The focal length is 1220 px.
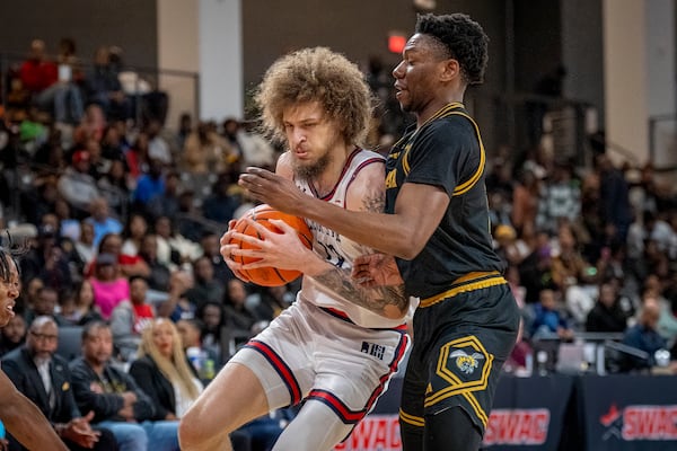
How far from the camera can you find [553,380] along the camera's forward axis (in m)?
10.6

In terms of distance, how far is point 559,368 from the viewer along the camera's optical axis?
37.6ft

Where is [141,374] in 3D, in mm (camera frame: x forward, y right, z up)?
(9195, -1479, -1123)

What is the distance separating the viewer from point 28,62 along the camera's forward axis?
15.9 m

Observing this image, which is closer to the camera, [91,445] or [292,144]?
[292,144]

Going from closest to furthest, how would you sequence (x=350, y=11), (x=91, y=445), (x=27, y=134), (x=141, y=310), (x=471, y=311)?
1. (x=471, y=311)
2. (x=91, y=445)
3. (x=141, y=310)
4. (x=27, y=134)
5. (x=350, y=11)

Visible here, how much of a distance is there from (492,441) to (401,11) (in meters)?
13.3

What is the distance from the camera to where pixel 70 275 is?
11625 mm

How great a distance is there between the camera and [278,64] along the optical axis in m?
5.20

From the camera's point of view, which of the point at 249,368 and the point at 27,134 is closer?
the point at 249,368

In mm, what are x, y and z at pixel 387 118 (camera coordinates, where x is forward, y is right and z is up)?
(19000, 762, 1655)

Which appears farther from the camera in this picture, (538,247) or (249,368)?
(538,247)

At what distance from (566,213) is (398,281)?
1440cm

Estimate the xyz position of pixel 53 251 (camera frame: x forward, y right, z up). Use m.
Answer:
(11.71, -2.73, -0.25)

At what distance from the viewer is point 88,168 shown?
14672 mm

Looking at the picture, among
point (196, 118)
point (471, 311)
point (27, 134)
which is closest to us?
point (471, 311)

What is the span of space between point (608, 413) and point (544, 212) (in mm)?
7975

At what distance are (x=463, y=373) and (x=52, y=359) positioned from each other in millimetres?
4642

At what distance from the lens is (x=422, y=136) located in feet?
15.0

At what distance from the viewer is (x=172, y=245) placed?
14.0m

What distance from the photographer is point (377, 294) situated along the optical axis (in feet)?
15.8

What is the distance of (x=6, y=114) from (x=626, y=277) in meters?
9.22

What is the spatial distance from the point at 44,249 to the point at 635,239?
10744mm
